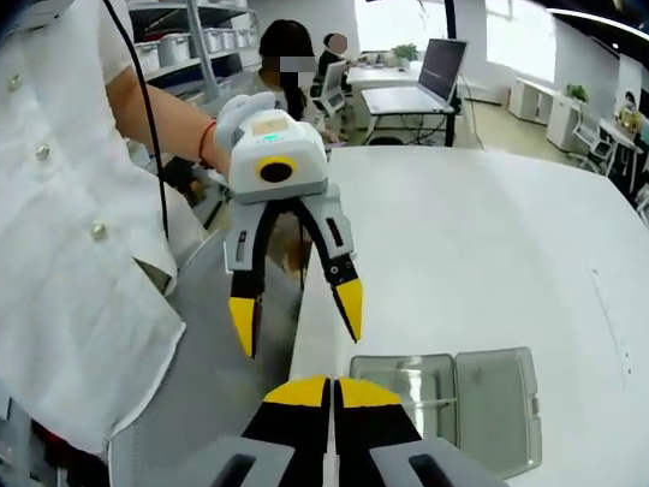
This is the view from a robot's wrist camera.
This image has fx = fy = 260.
- Distance of the spot at (469, 82) relative to the spot at (246, 54) in feet? Reply in plain English.
- Taking depth into account, the spot at (246, 54) and the spot at (469, 82) are 8.8 ft apart.
- what depth is the spot at (381, 78) at
Answer in feet. Reply in plain English.
- In camera coordinates, the spot at (381, 78) has a depth of 5.9 ft.
- camera to the spot at (246, 54) distance pls
Answer in feet. Reply in plain English.
- From the lens, the spot at (246, 54) is about 8.4 ft away.
- Ranking the spot at (368, 281) and the spot at (210, 364) by distance from the camera, which comes out farther? Reply in plain English.
- Ranking the spot at (368, 281) and the spot at (210, 364) by depth, the farther comes out as the spot at (368, 281).
- please estimate depth for the spot at (435, 397)
Answer in feet. Reply in plain English.
- The estimated depth of the spot at (435, 397) from the camera is 0.8 ft.
- Which is closest to the camera between the spot at (400, 52) and the spot at (469, 82)? Reply in plain English.
- From the camera's viewpoint, the closer of the spot at (400, 52) and the spot at (469, 82) is the spot at (469, 82).
- Q: distance between the spot at (381, 78) and the spot at (400, 52) in feet? Reply in plain English.
- The estimated distance from the spot at (400, 52) to the spot at (381, 78) is 3.9 ft.
- Distance from the spot at (435, 397) to the spot at (368, 281) in feet? Reply in plain English.
- A straight line from the spot at (368, 281) to the spot at (435, 397) would be 0.7 ft long.
